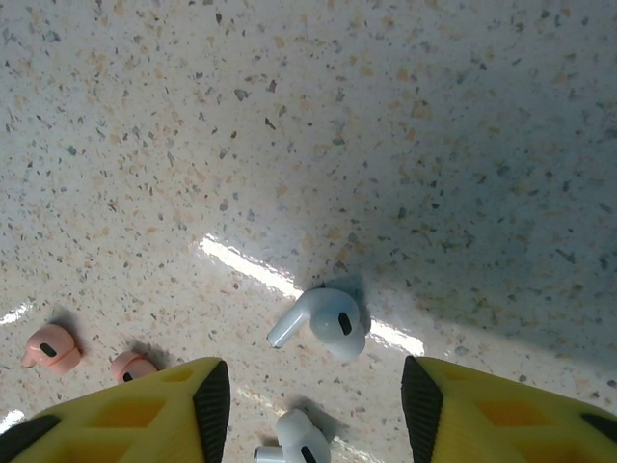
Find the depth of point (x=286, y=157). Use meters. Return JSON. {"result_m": 0.109}
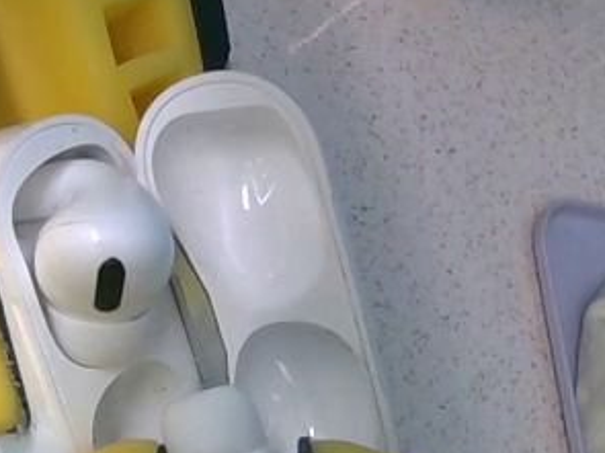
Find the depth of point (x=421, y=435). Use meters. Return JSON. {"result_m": 0.421}
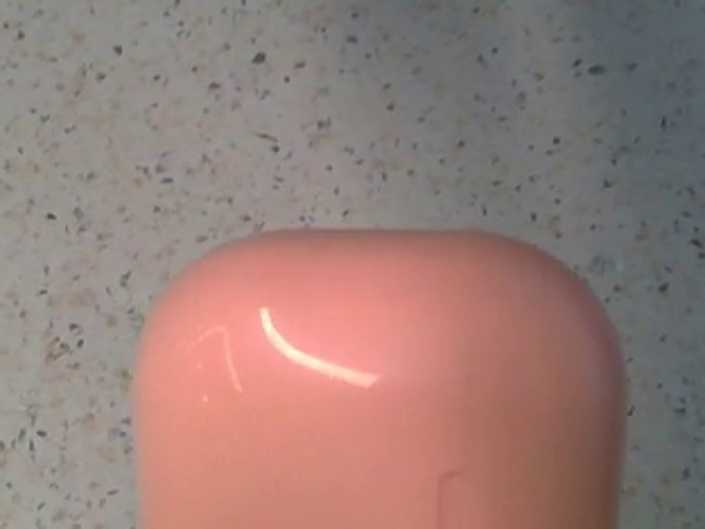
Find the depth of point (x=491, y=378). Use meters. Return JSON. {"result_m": 0.071}
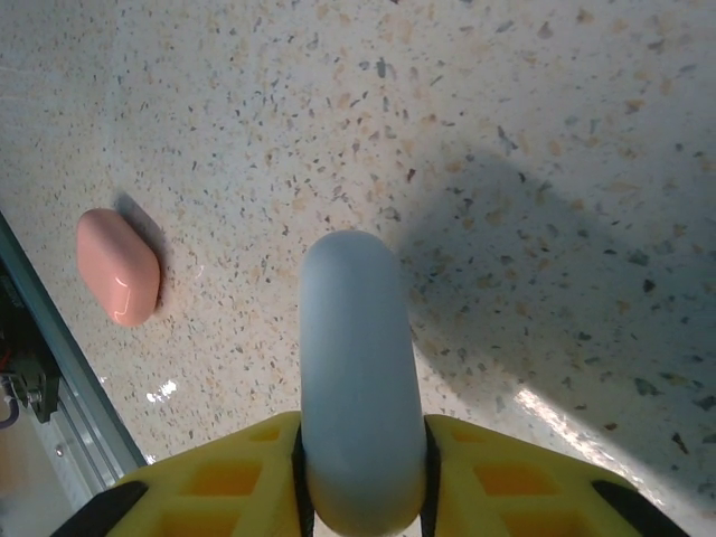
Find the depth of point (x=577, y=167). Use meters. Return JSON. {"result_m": 0.090}
